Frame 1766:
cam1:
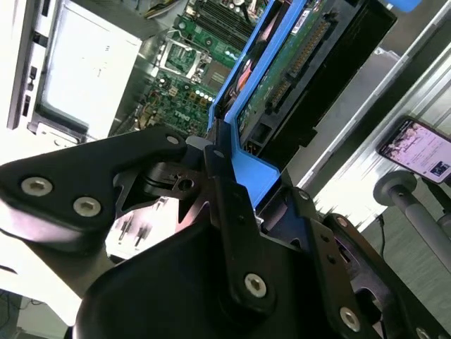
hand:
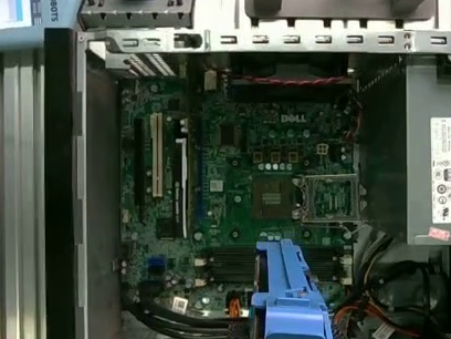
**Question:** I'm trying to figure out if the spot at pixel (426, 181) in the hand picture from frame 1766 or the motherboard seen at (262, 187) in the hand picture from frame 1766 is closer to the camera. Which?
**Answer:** It looks like the spot at pixel (426, 181) in the hand picture from frame 1766 is nearer.

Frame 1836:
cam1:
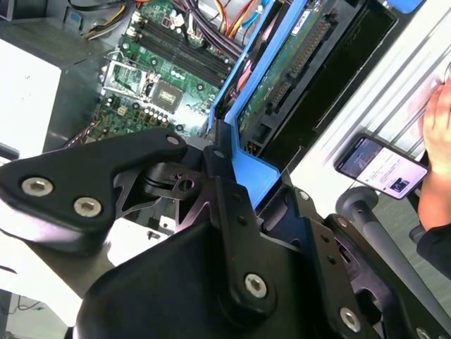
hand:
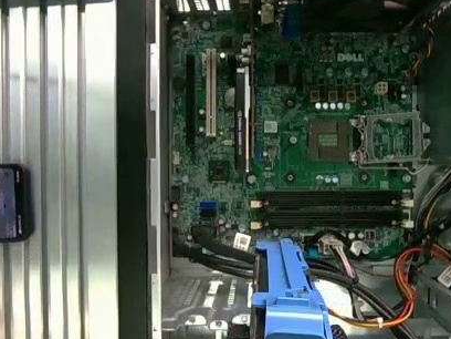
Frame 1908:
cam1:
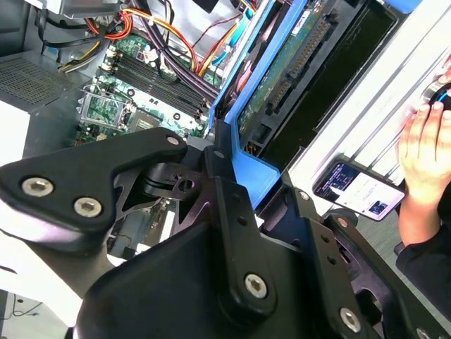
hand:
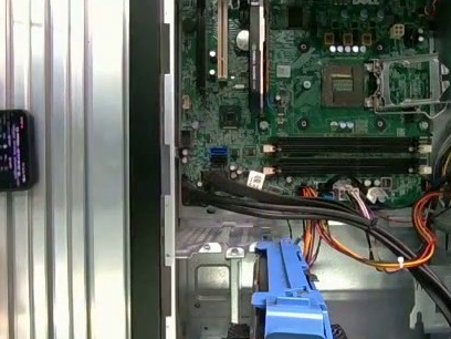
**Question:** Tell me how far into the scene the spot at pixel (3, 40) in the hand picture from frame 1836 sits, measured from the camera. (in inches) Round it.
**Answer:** 19 inches, roughly.

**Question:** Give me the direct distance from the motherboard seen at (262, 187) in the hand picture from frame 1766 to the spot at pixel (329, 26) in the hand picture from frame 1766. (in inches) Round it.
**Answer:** They're about 8 inches apart.

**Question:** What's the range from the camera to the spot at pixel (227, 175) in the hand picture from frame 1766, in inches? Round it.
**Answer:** Somewhere near 18 inches.

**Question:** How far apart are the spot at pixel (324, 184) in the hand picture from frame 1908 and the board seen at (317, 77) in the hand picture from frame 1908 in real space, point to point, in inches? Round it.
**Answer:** Looks like 4 inches.

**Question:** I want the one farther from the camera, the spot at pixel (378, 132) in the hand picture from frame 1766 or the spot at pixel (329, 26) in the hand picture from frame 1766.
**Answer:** The farther one is the spot at pixel (329, 26) in the hand picture from frame 1766.

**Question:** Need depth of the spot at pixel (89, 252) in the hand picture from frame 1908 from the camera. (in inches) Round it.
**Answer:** Maybe 18 inches.

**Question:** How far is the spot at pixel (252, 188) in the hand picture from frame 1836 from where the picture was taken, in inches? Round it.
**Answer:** About 17 inches from the camera.

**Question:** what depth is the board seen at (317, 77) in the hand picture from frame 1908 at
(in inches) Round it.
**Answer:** Roughly 17 inches from the viewpoint.

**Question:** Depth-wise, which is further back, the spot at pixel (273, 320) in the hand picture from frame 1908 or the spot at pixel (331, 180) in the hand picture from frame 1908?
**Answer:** I'd go with the spot at pixel (331, 180) in the hand picture from frame 1908.

